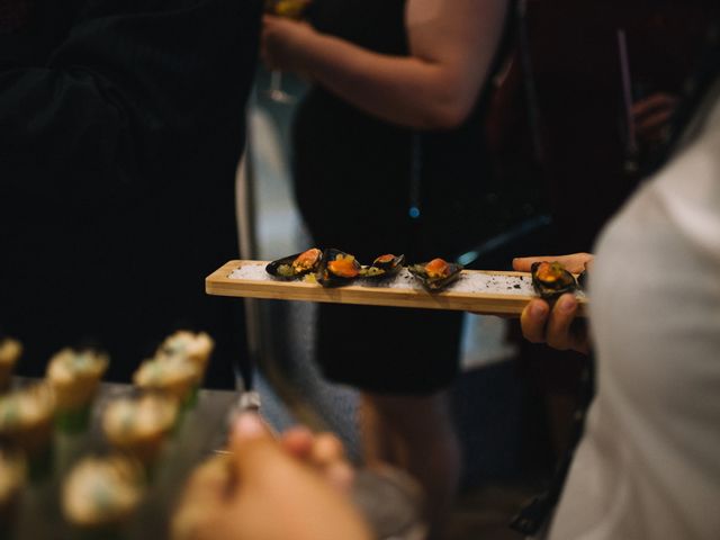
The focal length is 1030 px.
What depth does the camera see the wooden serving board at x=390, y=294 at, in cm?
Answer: Roughly 103.9 cm.
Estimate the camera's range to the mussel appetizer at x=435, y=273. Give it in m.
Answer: Looks like 1.040 m.
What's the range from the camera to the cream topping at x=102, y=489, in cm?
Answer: It's about 69.5 cm away.
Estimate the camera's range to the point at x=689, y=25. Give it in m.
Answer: About 1.333 m from the camera.
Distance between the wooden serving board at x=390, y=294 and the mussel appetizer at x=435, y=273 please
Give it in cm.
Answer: That's roughly 5.0 cm.
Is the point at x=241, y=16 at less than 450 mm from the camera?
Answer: No
